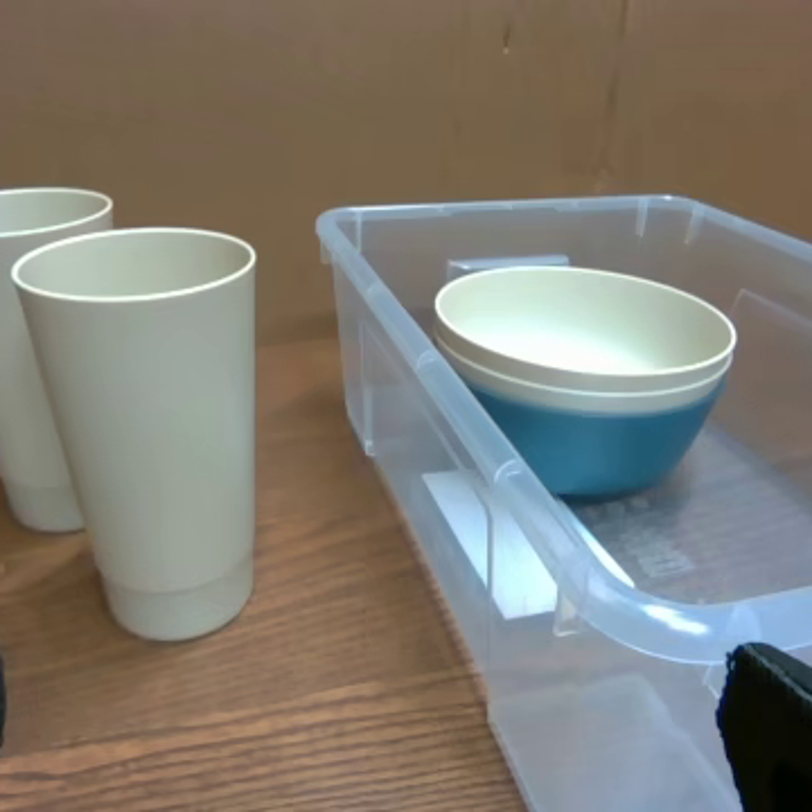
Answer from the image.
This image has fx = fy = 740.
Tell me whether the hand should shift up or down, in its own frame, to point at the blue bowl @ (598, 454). down
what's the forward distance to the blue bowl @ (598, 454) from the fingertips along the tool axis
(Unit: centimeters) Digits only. 26.1
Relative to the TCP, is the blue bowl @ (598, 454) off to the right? yes
